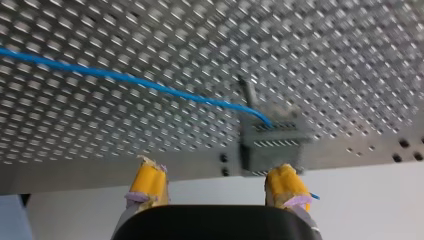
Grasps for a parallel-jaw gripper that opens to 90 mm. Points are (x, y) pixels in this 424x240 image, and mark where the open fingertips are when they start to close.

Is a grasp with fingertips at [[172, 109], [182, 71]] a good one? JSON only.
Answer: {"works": true}

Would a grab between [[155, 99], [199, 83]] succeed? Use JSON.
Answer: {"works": false, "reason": "slips"}

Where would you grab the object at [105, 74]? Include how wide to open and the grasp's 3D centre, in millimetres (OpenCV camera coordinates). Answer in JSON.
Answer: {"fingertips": [[169, 99], [174, 77]], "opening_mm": 29, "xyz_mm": [-44, -42, 322]}

